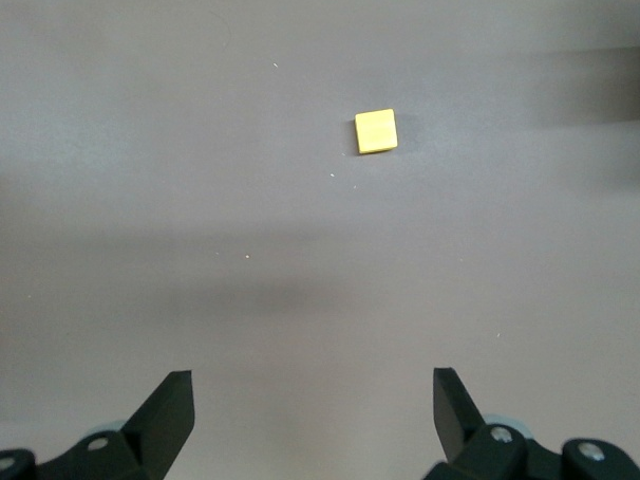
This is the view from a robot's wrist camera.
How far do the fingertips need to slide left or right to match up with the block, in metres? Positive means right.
0.061
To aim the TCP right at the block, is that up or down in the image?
up
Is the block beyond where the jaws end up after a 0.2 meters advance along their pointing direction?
yes
